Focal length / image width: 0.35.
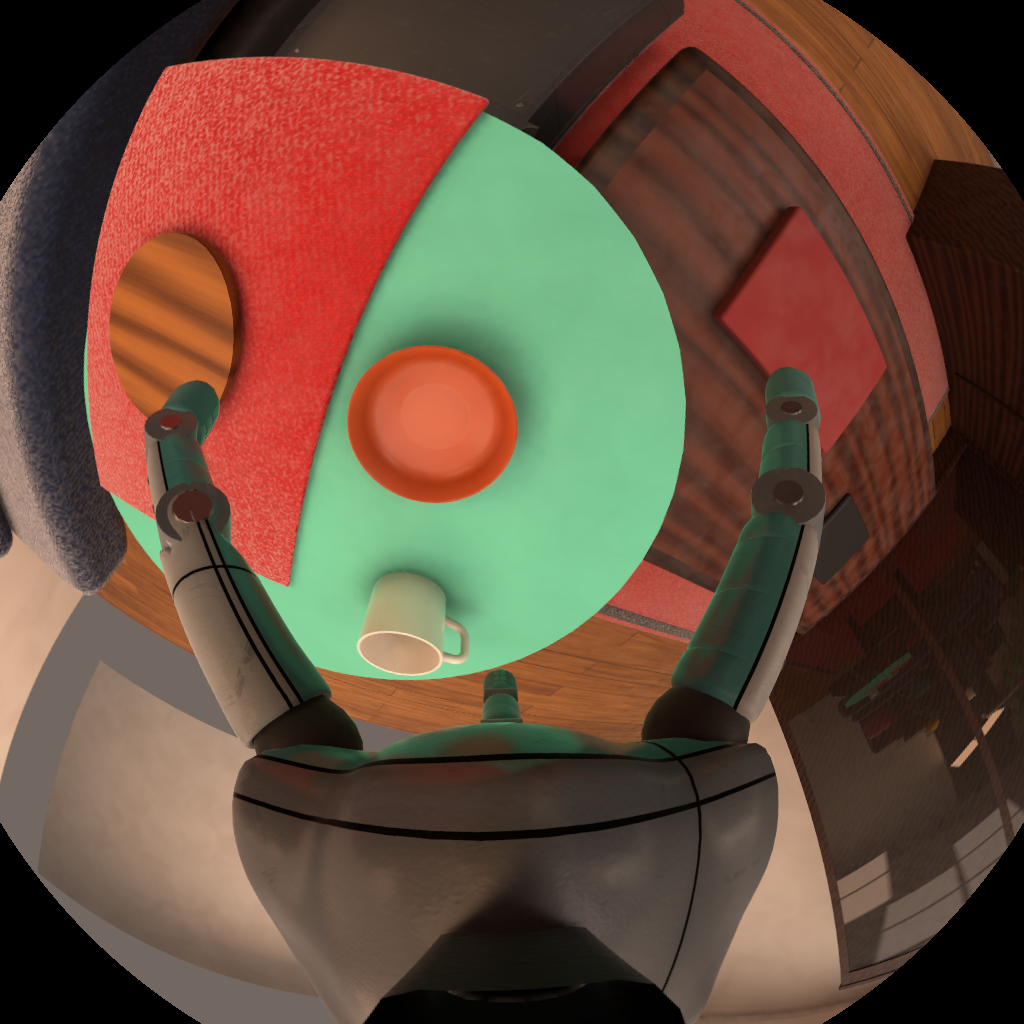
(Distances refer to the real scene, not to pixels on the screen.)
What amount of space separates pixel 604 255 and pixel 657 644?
60.00 inches

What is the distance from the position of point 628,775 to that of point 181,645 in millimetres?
2531

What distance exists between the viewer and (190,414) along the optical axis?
6.8 cm

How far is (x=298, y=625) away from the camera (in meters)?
0.458

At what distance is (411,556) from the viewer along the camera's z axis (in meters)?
0.380

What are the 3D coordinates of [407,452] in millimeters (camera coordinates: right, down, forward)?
(-88, -50, 294)

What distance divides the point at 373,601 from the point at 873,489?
0.853m

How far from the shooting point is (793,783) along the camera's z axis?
1.273 meters

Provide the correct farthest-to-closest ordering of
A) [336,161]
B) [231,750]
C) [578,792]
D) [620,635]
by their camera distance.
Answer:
[231,750] → [620,635] → [336,161] → [578,792]

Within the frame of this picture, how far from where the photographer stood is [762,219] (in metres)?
0.216

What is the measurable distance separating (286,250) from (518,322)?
0.191 meters

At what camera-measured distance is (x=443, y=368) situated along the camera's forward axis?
0.252 meters

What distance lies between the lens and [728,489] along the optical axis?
0.422m

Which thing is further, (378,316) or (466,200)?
(378,316)

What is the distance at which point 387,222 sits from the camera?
0.600 ft

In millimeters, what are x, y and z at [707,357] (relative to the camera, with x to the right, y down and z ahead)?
(205, -162, 316)

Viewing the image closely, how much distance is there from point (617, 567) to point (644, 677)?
1525mm

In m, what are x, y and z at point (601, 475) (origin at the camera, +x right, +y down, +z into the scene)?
(0.084, -0.034, 0.330)

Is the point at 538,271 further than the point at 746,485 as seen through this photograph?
No

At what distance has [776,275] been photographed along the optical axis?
0.236 m

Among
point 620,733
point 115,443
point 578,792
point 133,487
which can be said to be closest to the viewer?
point 578,792

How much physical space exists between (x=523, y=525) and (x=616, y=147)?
38.2cm

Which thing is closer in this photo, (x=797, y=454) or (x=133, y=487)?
(x=797, y=454)
